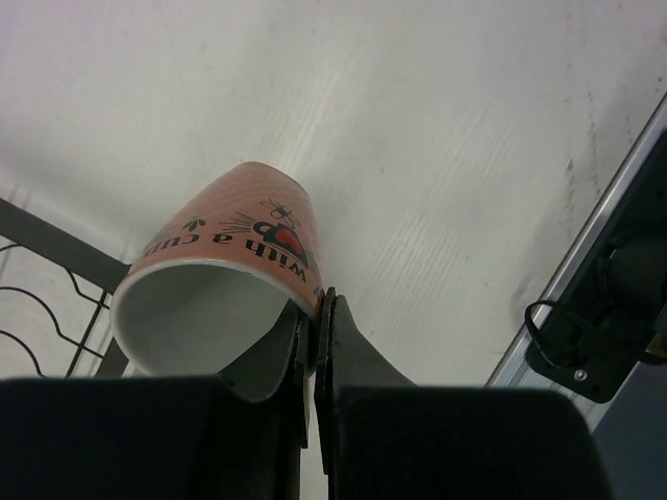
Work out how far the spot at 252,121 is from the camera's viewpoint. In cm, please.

~28.5cm.

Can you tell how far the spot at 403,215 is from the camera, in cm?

~29.5cm.

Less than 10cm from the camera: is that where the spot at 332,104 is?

Nope.

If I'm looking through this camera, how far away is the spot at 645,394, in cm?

~31.5cm.

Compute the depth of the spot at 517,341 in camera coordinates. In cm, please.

~30.8cm.

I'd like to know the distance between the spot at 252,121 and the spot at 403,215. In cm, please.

~12.6cm.

